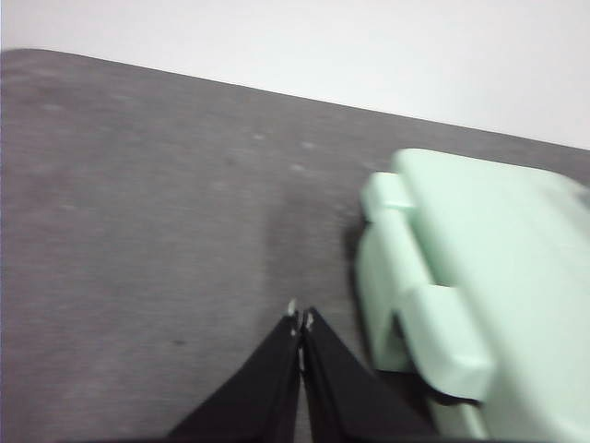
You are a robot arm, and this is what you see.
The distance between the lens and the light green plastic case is 8.5 in.
